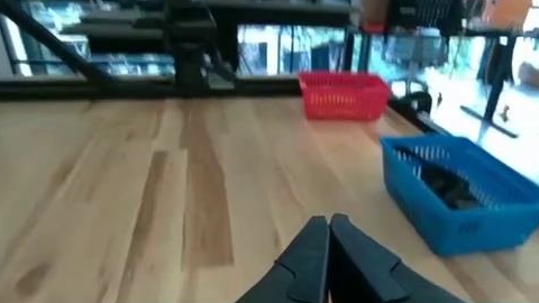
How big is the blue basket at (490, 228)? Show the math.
Physical size ≈ 15.4 cm
Opposite edges: (383, 151), (522, 243)
Size in pixels = √((522 − 383)² + (243 − 151)²) = 167 px
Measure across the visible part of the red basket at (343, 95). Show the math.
Physical size ≈ 14.1 cm
Opposite edges: (303, 94), (389, 97)
Size in pixels = √((389 − 303)² + (97 − 94)²) = 86 px
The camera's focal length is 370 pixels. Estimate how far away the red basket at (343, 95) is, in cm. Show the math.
Distance from the camera = focal length × physical size ÷ size in pixels = 370 × 14.1 ÷ 86 = 60.7 cm
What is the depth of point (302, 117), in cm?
62.2
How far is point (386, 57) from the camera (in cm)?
348.6
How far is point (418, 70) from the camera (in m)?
3.60
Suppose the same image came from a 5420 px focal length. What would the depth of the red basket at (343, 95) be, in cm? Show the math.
Distance from the camera = focal length × physical size ÷ size in pixels = 5420 × 14.1 ÷ 86 = 888.6 cm
